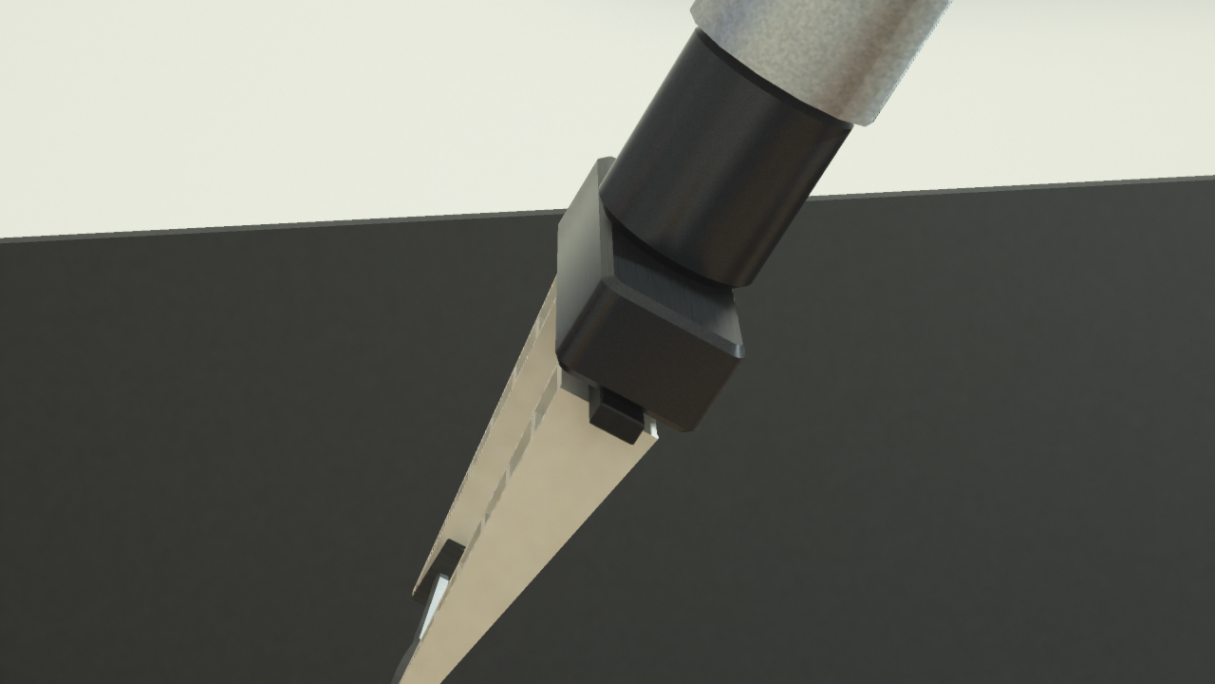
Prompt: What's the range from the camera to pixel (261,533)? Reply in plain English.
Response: From the viewpoint of this photo, pixel (261,533) is 94.1 cm away.

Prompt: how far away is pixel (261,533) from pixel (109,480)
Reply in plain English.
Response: distance from pixel (109,480) to pixel (261,533) is roughly 7.5 cm

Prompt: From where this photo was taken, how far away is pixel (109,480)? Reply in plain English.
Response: In camera coordinates, pixel (109,480) has a depth of 91.8 cm.

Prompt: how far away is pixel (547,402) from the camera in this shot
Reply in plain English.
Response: The estimated depth of pixel (547,402) from the camera is 47.9 cm.

